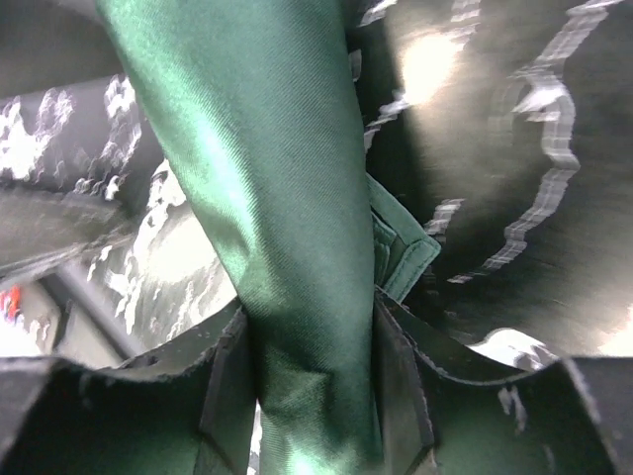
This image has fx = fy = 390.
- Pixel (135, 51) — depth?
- Pixel (135, 51) sits about 10.1 cm away.
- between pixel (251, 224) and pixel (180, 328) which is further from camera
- Pixel (180, 328) is further.
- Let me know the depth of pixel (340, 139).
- Roughly 10.5 cm from the viewpoint.
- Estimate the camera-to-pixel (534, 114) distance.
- Estimated at 10.7 cm.
